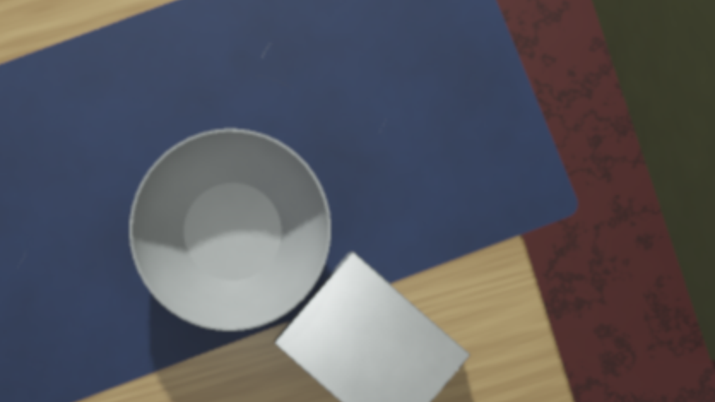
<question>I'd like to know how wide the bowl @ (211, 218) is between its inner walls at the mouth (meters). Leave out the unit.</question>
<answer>0.114</answer>
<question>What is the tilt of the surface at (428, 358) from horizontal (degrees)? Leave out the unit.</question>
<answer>0</answer>
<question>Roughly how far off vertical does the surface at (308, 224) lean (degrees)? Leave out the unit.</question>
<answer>38</answer>
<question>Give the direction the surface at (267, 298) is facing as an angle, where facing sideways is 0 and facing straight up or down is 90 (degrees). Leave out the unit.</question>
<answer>39</answer>
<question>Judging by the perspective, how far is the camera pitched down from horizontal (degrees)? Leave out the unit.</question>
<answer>84</answer>
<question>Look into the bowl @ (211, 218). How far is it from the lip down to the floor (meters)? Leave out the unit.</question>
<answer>0.040</answer>
